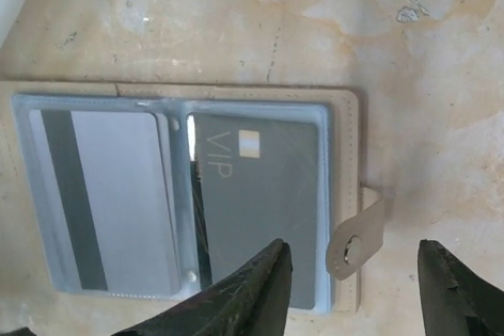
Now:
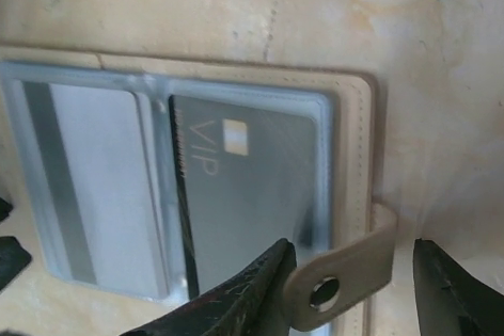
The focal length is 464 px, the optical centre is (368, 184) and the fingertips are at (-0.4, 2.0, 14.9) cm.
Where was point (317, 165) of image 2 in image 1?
[319, 161]
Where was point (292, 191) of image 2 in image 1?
[297, 184]
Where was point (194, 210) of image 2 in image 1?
[208, 210]
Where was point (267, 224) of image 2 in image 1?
[275, 215]
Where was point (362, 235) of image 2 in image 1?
[355, 213]
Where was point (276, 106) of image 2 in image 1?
[285, 116]
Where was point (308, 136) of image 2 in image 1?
[312, 138]
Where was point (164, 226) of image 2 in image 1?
[178, 228]
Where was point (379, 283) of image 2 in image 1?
[372, 253]
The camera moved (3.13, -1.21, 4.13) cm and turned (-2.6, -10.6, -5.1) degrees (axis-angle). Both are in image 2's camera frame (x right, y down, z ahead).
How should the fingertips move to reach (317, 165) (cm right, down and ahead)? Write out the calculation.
In image 1: (319, 161)
Lens distortion: small
Without the rotation = (319, 161) rotated by (2.6, 10.6, 5.1) degrees = (408, 139)
Parallax in x = 408 - 317 = 91 px
Pixels from centre = 408 - 368 = 40 px
Depth = (focal length * move right - pixels from centre * move ahead) / parallax = (464 * 3.13 - 40 * 4.13) / 91 = (1452.32 - 165.2) / 91 = 1287.12 / 91 = 14.1 cm
Right of the camera = (x - centre x) * depth / focal length = (317 - 368) * 14.1 / 464 = -1.5 cm
Down from the camera = (y - centre y) * depth / focal length = (165 - 184) * 14.1 / 464 = -0.6 cm
From the fingertips = (right, down, depth) - fingertips = (-1.5, -0.6, 14.1) - (-0.4, 2.0, 14.9) = (-1.1, -2.6, -0.8) cm
Between the fingers? no
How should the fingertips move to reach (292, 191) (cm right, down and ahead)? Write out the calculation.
In image 1: (297, 184)
Lens distortion: small
Without the rotation = (297, 184) rotated by (2.6, 10.6, 5.1) degrees = (384, 161)
Parallax in x = 384 - 292 = 92 px
Pixels from centre = 384 - 368 = 16 px
Depth = (focal length * move right - pixels from centre * move ahead) / parallax = (464 * 3.13 - 16 * 4.13) / 92 = (1452.32 - 66.08) / 92 = 1386.24 / 92 = 15.1 cm
Right of the camera = (x - centre x) * depth / focal length = (292 - 368) * 15.1 / 464 = -2.5 cm
Down from the camera = (y - centre y) * depth / focal length = (191 - 184) * 15.1 / 464 = 0.2 cm
From the fingertips = (right, down, depth) - fingertips = (-2.5, 0.2, 15.1) - (-0.4, 2.0, 14.9) = (-2.1, -1.8, 0.2) cm
Between the fingers? maybe
